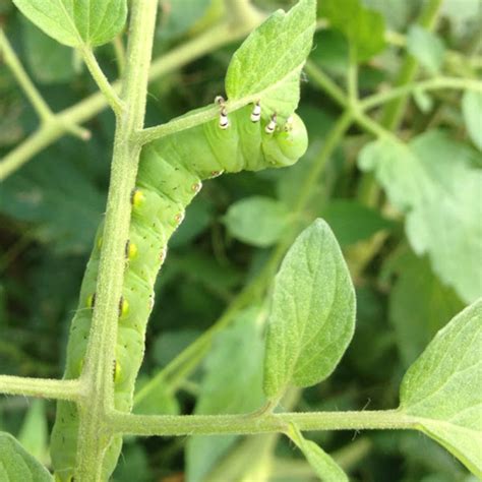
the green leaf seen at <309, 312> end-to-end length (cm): 2.7
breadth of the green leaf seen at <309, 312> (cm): 1.3
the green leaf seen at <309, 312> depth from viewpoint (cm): 19.1
